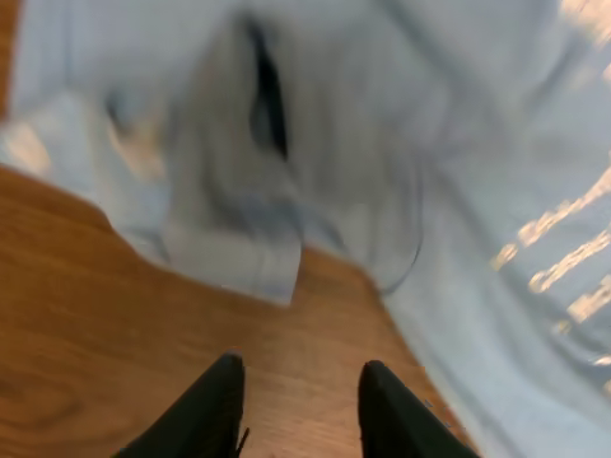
Figure out whether the cloth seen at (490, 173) lies left or right of the hand.
right
Approach-axis distance from fingertips to the cloth, please. Use cm. Just the number.
8.5
